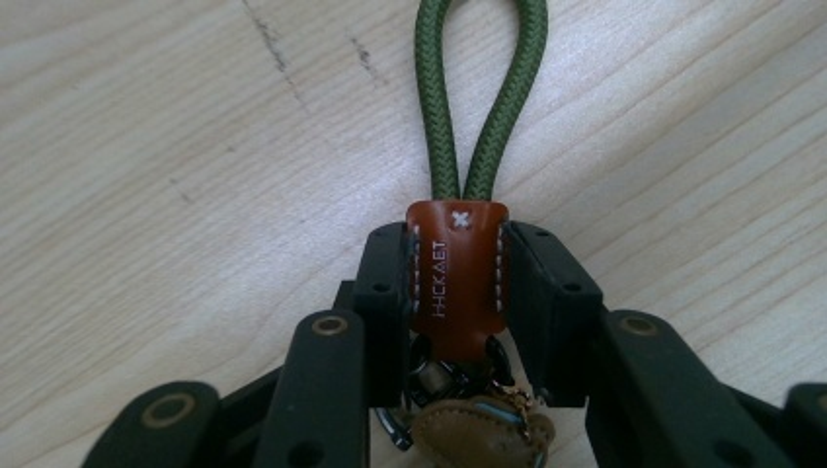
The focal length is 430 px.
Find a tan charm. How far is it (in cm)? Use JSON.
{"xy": [478, 433], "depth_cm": 8.0}
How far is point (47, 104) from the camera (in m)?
0.119
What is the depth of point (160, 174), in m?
0.118
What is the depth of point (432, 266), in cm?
8.9
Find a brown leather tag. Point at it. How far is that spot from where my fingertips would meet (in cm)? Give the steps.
Where the fingertips would meet: at (449, 262), depth ≈ 11.4 cm
Brown leather tag: at (457, 293), depth ≈ 8.9 cm
Ahead = object depth - fingertip depth = 8.9 - 11.4 = -2.5 cm
Right of the fingertips ≈ 0.0 cm
Down from the fingertips ≈ 0.5 cm
Total distance = sqrt(ahead^2 + right^2 + down^2) = sqrt((-2.5)^2 + 0.0^2 + 0.5^2) = 2.5 cm
